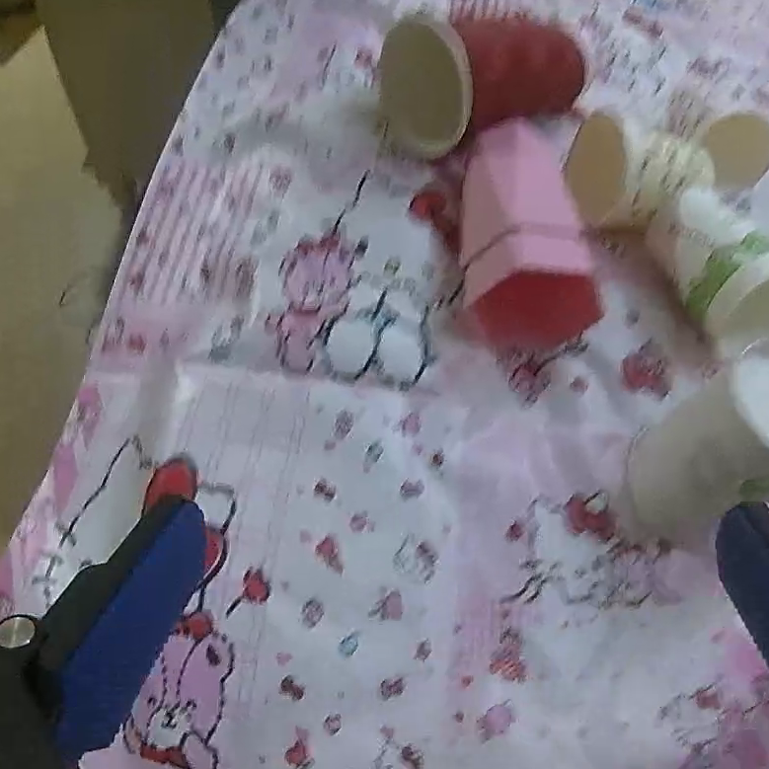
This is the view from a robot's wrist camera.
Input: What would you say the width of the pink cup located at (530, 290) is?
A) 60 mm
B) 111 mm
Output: A) 60 mm
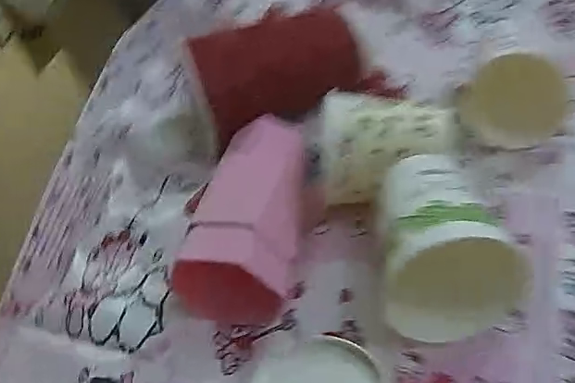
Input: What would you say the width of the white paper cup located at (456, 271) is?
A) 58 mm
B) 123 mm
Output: A) 58 mm
